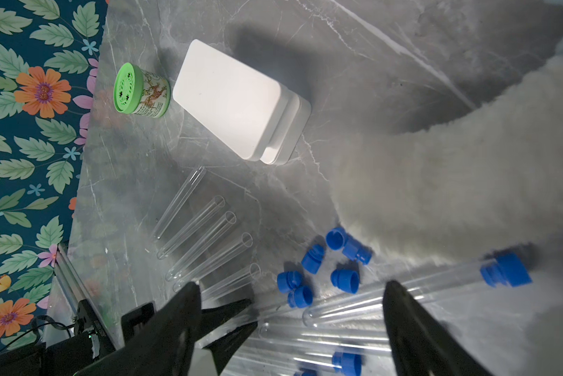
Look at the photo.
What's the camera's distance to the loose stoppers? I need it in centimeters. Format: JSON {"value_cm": 18.2}
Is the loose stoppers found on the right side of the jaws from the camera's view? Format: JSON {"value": true}
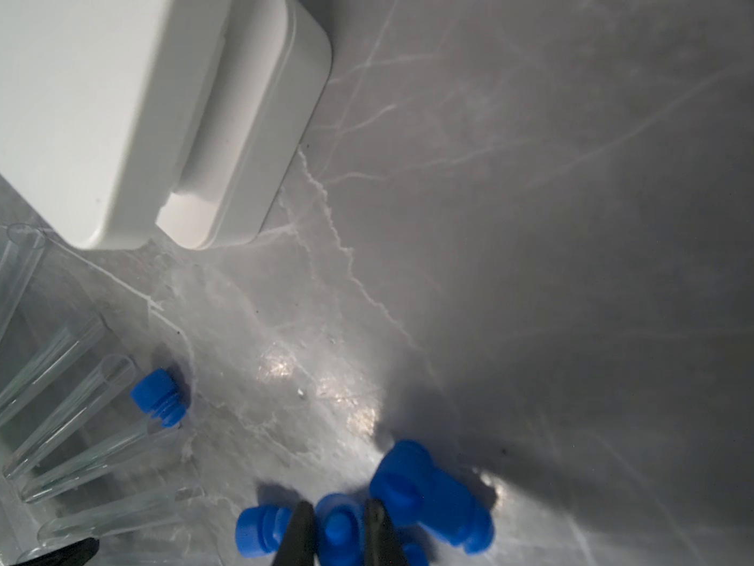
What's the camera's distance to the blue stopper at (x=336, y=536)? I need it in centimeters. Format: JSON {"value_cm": 8.2}
